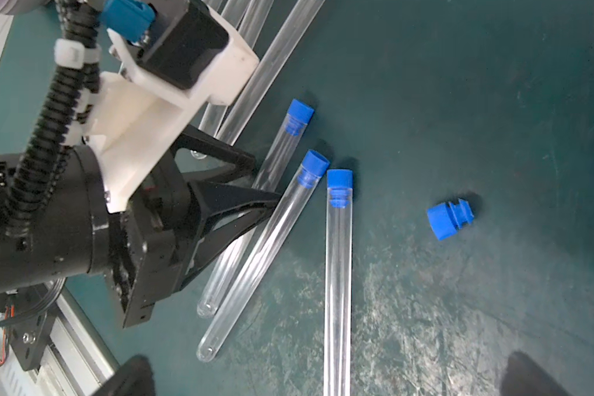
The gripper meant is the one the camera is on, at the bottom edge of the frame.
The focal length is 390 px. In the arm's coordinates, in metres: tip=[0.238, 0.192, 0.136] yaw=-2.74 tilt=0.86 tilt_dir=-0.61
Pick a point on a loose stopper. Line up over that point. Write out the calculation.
Loose stopper: at (450, 218)
Where the gripper would land: (455, 315)
Gap right in the image ≈ 0.004 m
Gap up in the image ≈ 0.045 m
Image right, in the arm's axes = (cos(yaw), sin(yaw)) = (cos(-2.74), sin(-2.74)) = (-0.920, -0.391)
Image up, in the arm's axes = (-sin(yaw), cos(yaw)) = (0.391, -0.920)
Move = gap right × image right + gap up × image up = 0.004 × (-0.920, -0.391) + 0.045 × (0.391, -0.920) = (0.014, -0.043) m
Target = tip + move = (0.238, 0.192) + (0.014, -0.043) = (0.252, 0.149) m
Length of the move = √(0.014² + (-0.043)²) = 0.045 m
Already lined up (within 0.02 m)? 0.045 ≥ 0.02, so no
